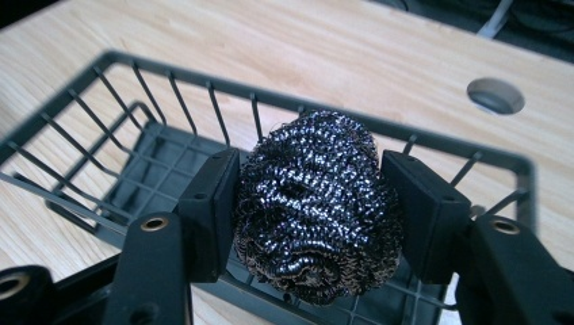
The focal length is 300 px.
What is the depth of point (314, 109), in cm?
14.0
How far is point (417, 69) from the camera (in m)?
0.304
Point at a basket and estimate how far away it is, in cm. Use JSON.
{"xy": [127, 132], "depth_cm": 28.0}
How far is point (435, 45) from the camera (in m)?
0.325
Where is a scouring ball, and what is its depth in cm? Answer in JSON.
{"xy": [317, 240], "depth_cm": 7.7}
